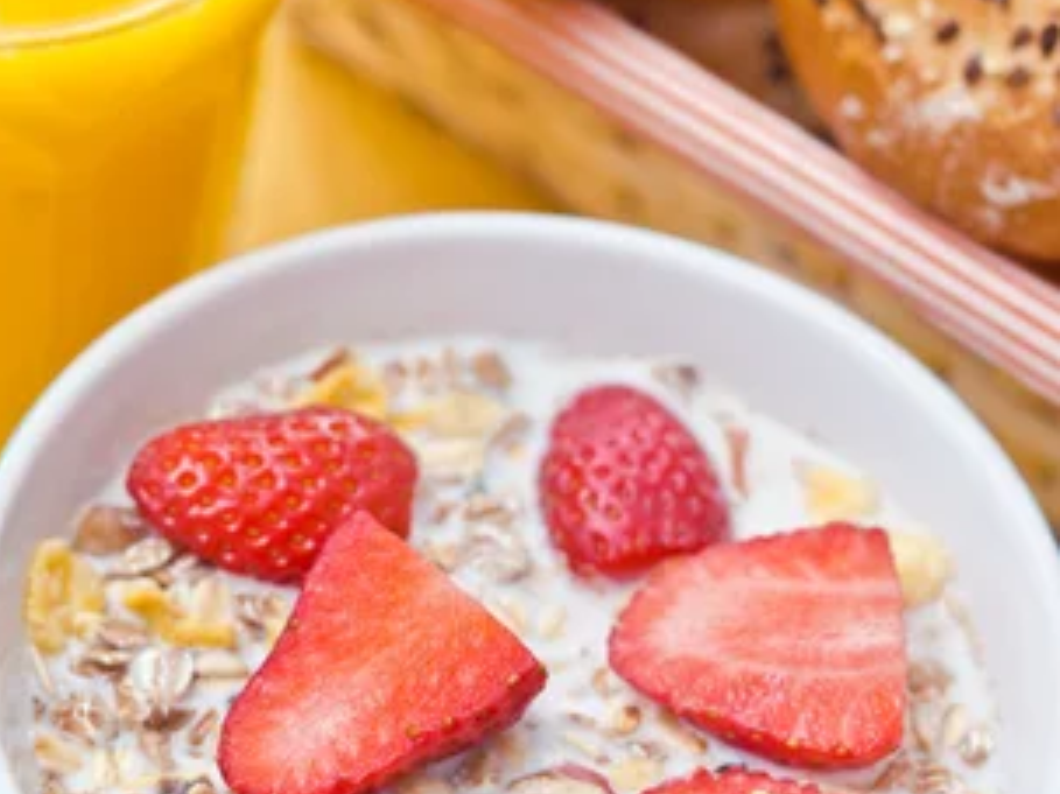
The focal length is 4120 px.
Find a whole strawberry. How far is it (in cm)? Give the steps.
Location: (271, 487)
Edges: (134, 498), (418, 473)
Span in pixels = sqrt((418 - 134)^2 + (498 - 473)^2) = 285 px
True span: about 3.5 cm
Depth = focal length * true span / span in pixels = 4120 * 3.5 / 285 = 50.6 cm
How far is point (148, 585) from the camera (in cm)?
50.9
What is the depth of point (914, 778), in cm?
49.8
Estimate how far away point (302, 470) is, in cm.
50.7
